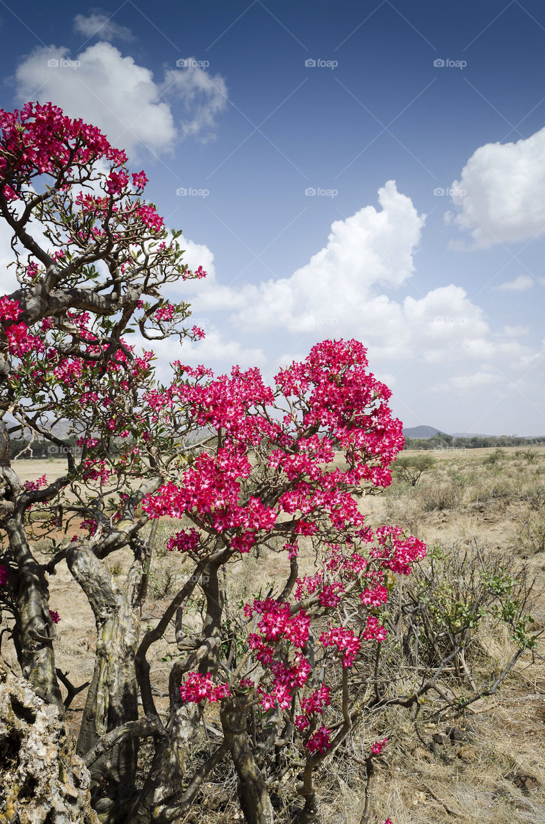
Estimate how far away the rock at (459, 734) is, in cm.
461.3
